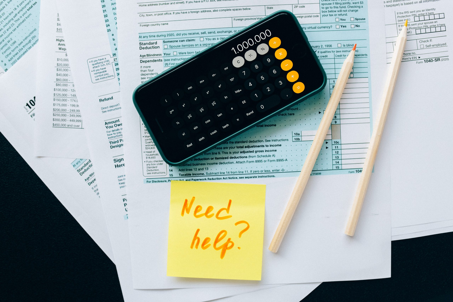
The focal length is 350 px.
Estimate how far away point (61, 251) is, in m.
0.293
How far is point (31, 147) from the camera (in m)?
0.291
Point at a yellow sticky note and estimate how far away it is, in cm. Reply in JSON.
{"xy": [215, 230], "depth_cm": 27.5}
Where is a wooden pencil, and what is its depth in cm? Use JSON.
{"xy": [377, 132], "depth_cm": 27.4}
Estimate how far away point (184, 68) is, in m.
0.266
